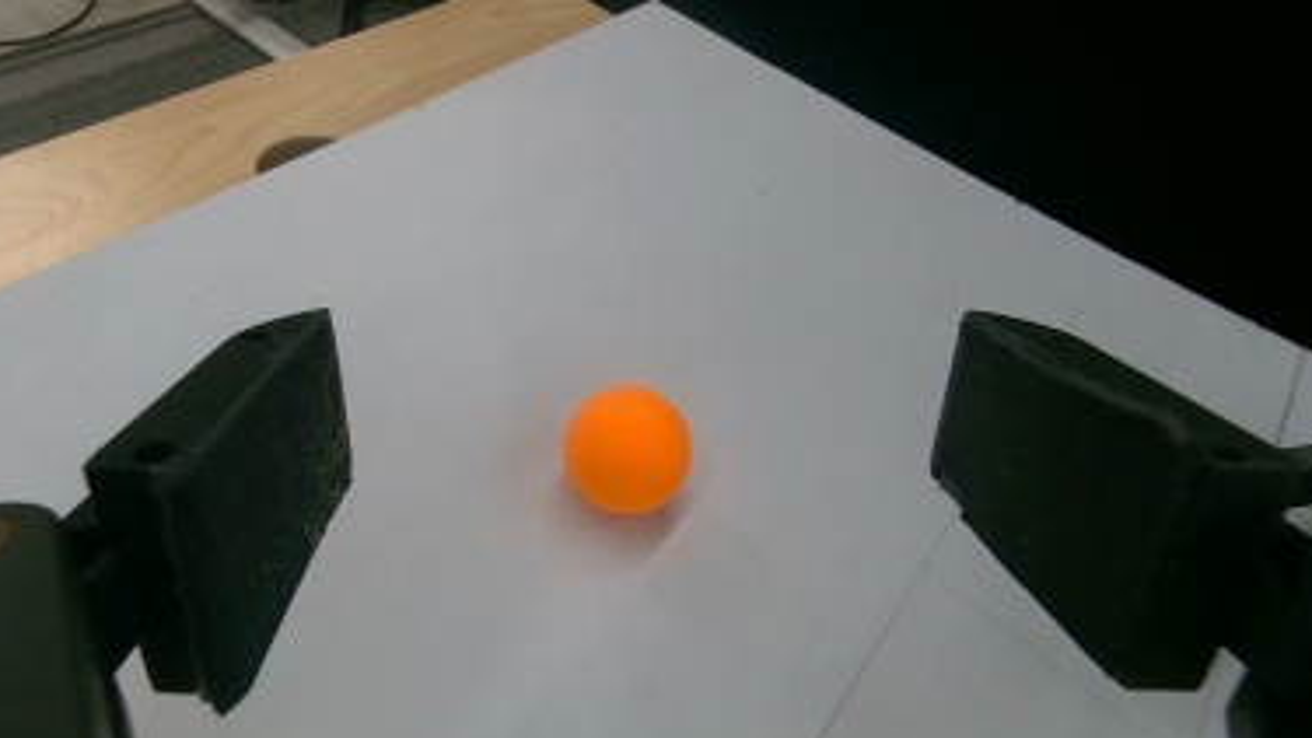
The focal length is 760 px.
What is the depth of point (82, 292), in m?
0.269
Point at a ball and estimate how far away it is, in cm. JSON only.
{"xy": [624, 452], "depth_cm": 22.2}
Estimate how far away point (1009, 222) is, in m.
0.394
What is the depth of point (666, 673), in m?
0.219
